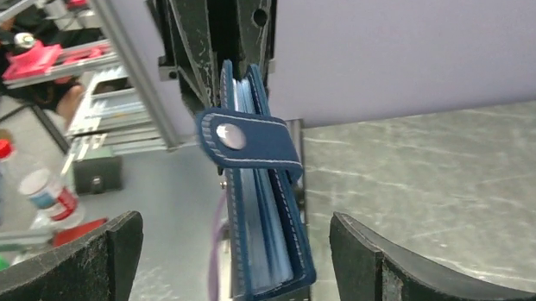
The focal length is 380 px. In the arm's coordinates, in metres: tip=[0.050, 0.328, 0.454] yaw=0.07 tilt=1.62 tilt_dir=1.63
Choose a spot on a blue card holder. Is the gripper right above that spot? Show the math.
Blue card holder: at (245, 140)
Spot straight below the gripper: (236, 220)
Error right in the image ~ 0.011 m
Error up in the image ~ 0.007 m
Image right, in the arm's axes = (cos(yaw), sin(yaw)) = (cos(0.07), sin(0.07)) = (0.998, 0.070)
Image up, in the arm's axes = (-sin(yaw), cos(yaw)) = (-0.070, 0.998)
Move = error right * image right + error up * image up = 0.011 * (0.998, 0.070) + 0.007 * (-0.070, 0.998) = (0.010, 0.008) m
Goal = tip + move = (0.050, 0.328) + (0.010, 0.008) = (0.060, 0.336) m
Distance to move = sqrt(0.010**2 + 0.008**2) = 0.013 m
Lined up (within 0.02 m)? 0.013 < 0.02, so yes
